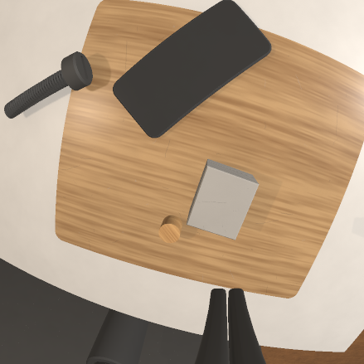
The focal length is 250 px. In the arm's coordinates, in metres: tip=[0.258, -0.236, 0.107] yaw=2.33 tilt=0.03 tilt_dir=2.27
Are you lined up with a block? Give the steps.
Block: at (221, 200)
Where the gripper would land: (218, 200)
Offset right in the picture ≈ 0.002 m
Offset up in the picture ≈ 0.001 m
Picture right, in the arm's axes = (cos(yaw), sin(yaw)) = (cos(2.33), sin(2.33)) = (-0.688, 0.725)
Picture up, in the arm's axes = (-sin(yaw), cos(yaw)) = (-0.725, -0.688)
Move = offset right × picture right + offset up × picture up = 0.002 × (-0.688, 0.725) + 0.001 × (-0.725, -0.688) = (-0.002, 0.001) m
Target = tip + move = (0.258, -0.236) + (-0.002, 0.001) = (0.256, -0.235) m
Length of the move = √((-0.002)² + 0.001²) = 0.002 m
Lined up (within 0.02 m)? 0.002 < 0.02, so yes
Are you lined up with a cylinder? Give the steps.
Cylinder: at (171, 229)
Where the gripper would land: (218, 200)
Offset right in the picture ≈ -0.047 m
Offset up in the picture ≈ -0.035 m
Picture right, in the arm's axes = (cos(yaw), sin(yaw)) = (cos(2.33), sin(2.33)) = (-0.688, 0.725)
Picture up, in the arm's axes = (-sin(yaw), cos(yaw)) = (-0.725, -0.688)
Move = offset right × picture right + offset up × picture up = -0.047 × (-0.688, 0.725) + (-0.035) × (-0.725, -0.688) = (0.058, -0.010) m
Target = tip + move = (0.258, -0.236) + (0.058, -0.010) = (0.316, -0.246) m
Length of the move = √(0.058² + (-0.010)²) = 0.059 m
Lined up (within 0.02 m)? 0.059 ≥ 0.02, so no
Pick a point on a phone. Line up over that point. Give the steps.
Phone: at (191, 67)
Where the gripper would land: (218, 200)
Offset right in the picture ≈ -0.025 m
Offset up in the picture ≈ 0.122 m
Picture right, in the arm's axes = (cos(yaw), sin(yaw)) = (cos(2.33), sin(2.33)) = (-0.688, 0.725)
Picture up, in the arm's axes = (-sin(yaw), cos(yaw)) = (-0.725, -0.688)
Move = offset right × picture right + offset up × picture up = -0.025 × (-0.688, 0.725) + 0.122 × (-0.725, -0.688) = (-0.071, -0.102) m
Target = tip + move = (0.258, -0.236) + (-0.071, -0.102) = (0.187, -0.338) m
Length of the move = √((-0.071)² + (-0.102)²) = 0.124 m
Lined up before the move (within 0.02 m)? 0.124 ≥ 0.02, so no
